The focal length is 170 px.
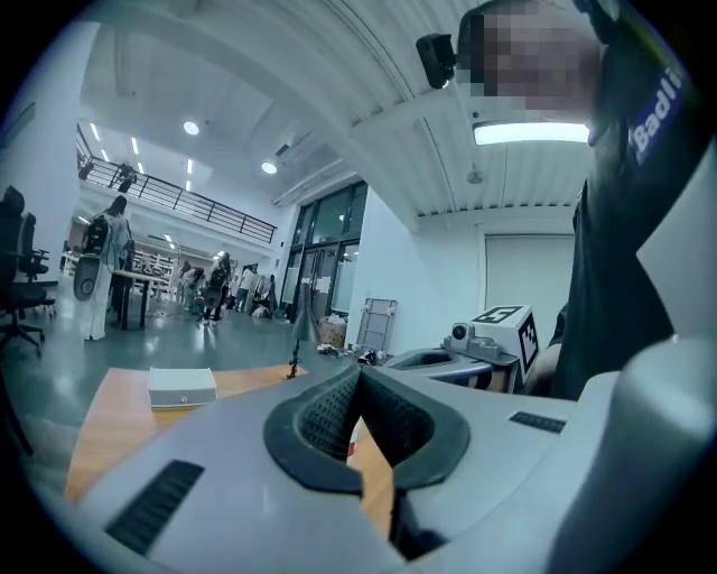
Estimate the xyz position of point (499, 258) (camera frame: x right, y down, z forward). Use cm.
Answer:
(215.4, -41.3, 214.9)

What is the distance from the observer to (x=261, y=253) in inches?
208.32

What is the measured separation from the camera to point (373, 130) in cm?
129.7

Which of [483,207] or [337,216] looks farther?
[337,216]

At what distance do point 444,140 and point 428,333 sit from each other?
2.477 meters

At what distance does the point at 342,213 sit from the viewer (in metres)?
4.337

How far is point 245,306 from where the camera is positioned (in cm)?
461.7

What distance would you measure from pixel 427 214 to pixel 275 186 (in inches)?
196.07

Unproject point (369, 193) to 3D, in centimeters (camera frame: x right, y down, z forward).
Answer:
(24.1, -216.5, 368.9)

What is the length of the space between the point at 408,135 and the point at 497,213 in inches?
72.66

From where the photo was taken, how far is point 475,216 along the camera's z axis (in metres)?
2.264

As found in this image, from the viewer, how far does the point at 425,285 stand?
263.0 cm

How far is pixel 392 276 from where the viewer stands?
9.742ft

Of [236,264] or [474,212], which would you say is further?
[236,264]

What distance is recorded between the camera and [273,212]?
532.8cm

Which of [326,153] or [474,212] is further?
[326,153]

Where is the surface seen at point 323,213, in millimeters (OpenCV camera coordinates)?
(-1078, -2170, 4826)

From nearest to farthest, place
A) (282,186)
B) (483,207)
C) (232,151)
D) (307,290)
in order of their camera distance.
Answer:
(307,290) < (483,207) < (232,151) < (282,186)

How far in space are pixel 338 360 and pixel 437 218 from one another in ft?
9.584

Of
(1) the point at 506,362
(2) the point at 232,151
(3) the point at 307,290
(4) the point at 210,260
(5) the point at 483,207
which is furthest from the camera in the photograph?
(4) the point at 210,260

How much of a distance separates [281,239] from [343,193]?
2.558 metres

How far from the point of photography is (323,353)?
271.3 cm

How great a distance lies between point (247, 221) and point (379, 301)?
4.937 meters
